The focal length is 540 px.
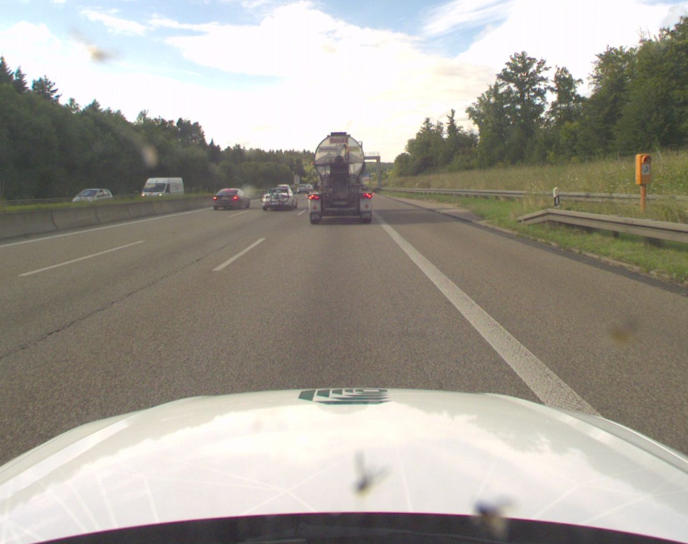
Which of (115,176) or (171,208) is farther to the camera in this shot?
(115,176)

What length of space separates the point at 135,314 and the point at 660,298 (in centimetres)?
655

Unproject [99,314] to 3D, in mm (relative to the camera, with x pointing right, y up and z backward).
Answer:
(-2996, -486, -6785)

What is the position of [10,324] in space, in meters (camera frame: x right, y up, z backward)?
(-3.82, -0.57, -6.34)

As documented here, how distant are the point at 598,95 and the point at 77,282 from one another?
76.5m

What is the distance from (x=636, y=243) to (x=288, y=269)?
22.4ft

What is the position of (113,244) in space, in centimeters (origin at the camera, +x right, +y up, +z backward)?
(-631, 77, -1484)

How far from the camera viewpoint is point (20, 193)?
175 feet

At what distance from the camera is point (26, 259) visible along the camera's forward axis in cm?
1219

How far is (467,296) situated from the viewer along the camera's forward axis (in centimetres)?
742

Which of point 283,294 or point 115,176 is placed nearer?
point 283,294

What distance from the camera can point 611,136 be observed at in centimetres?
7098

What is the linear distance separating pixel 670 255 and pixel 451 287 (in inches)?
176

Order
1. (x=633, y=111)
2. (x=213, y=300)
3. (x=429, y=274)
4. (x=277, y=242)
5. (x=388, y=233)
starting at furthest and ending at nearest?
(x=633, y=111) → (x=388, y=233) → (x=277, y=242) → (x=429, y=274) → (x=213, y=300)

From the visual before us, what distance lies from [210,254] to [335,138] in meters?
9.85

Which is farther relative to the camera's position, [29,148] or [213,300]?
[29,148]

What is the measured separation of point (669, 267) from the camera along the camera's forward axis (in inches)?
336

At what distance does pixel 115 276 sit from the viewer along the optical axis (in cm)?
955

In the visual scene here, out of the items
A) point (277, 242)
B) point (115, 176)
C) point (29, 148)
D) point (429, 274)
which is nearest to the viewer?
point (429, 274)

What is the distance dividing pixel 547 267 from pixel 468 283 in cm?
208

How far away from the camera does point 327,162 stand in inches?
820

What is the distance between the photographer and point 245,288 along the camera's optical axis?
8.25 m

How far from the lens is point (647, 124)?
59.7 metres
